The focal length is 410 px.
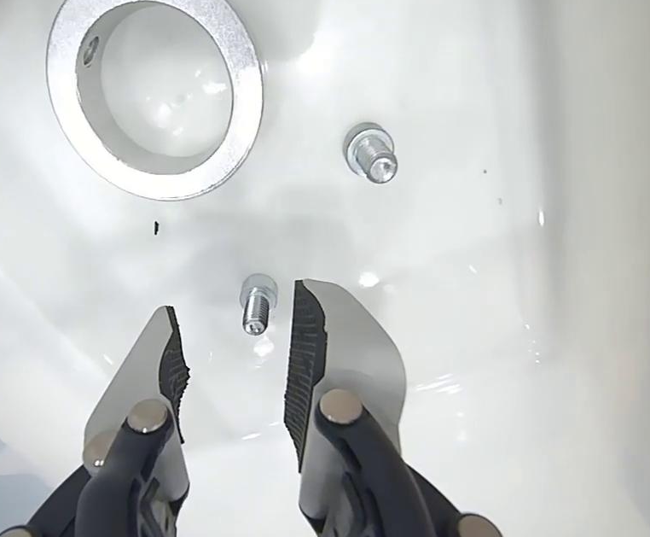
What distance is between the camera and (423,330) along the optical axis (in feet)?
0.512

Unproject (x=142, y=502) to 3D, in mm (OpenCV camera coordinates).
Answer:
(-32, 40, 63)

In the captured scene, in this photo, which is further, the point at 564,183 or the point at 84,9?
the point at 564,183

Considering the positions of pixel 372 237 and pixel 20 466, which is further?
pixel 20 466

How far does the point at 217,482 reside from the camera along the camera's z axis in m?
0.200

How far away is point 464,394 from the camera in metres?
0.176

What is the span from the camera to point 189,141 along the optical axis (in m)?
0.114

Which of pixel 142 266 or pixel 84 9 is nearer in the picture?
pixel 84 9

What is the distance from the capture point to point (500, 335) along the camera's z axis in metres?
0.160

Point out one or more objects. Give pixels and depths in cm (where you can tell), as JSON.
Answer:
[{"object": "silver ring", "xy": [153, 78]}, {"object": "white tray", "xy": [596, 306], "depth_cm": 15.6}, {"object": "small bolt", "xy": [256, 303], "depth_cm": 13.0}]

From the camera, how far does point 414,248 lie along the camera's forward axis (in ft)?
0.452

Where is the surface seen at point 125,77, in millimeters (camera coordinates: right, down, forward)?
(-52, -49, 104)

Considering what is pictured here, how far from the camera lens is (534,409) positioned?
7.24 inches

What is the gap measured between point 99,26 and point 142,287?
77 millimetres

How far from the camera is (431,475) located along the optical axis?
20.6 cm

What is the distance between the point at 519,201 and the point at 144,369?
11.8 centimetres

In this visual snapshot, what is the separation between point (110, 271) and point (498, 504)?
0.237 m

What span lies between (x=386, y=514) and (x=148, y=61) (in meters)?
0.115
